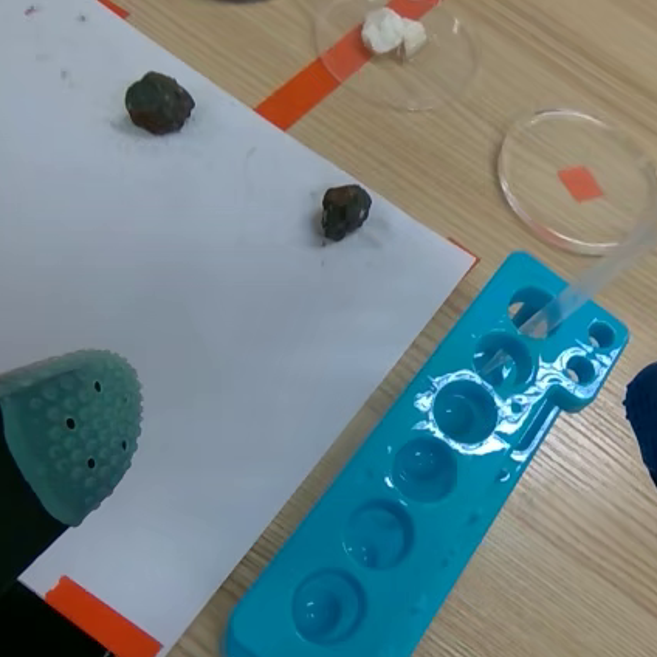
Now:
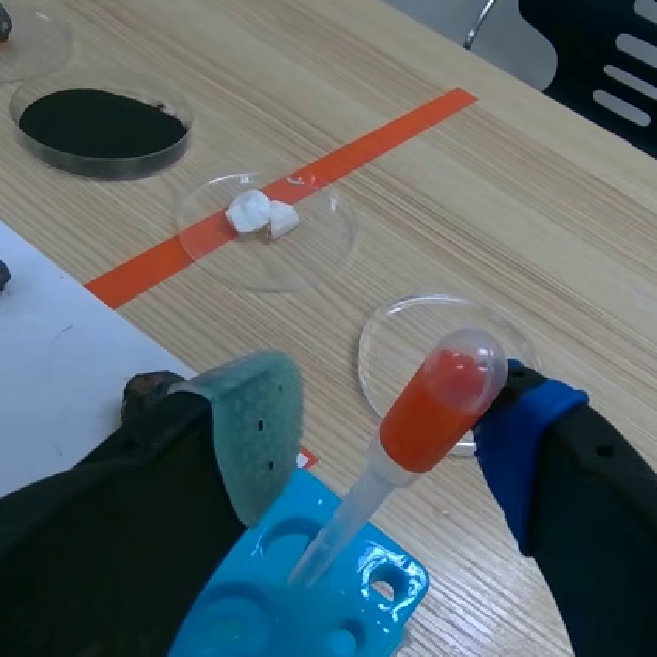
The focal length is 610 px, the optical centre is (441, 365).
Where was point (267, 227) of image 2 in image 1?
[401, 46]
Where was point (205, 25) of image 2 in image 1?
out of view
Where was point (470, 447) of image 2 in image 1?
[602, 247]
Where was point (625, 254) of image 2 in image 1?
out of view
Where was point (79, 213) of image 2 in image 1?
[228, 38]
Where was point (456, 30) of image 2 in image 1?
out of view
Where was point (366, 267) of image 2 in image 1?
[492, 84]
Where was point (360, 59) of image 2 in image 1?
out of view
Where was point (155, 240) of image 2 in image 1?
[302, 63]
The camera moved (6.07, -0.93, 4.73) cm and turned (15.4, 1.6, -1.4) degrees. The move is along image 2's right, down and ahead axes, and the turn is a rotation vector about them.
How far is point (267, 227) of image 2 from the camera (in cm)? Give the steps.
In image 1: (401, 46)
Lens distortion: small
Without the rotation = (401, 46) rotated by (-15.4, -1.6, 1.4) degrees = (394, 232)
Shift in x = 394 - 267 = 127 px
Pixels from centre = 394 - 441 = -47 px
Depth = (focal length * move right - pixels from centre * move ahead) / shift = (610 * 6.07 - (-47) * 4.73) / 127 = (3702.7 - (-222.31)) / 127 = 3925.01 / 127 = 30.9 cm
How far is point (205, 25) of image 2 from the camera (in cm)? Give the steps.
In image 1: out of view, so can't triangulate
Estimated depth ~ 42.5 cm
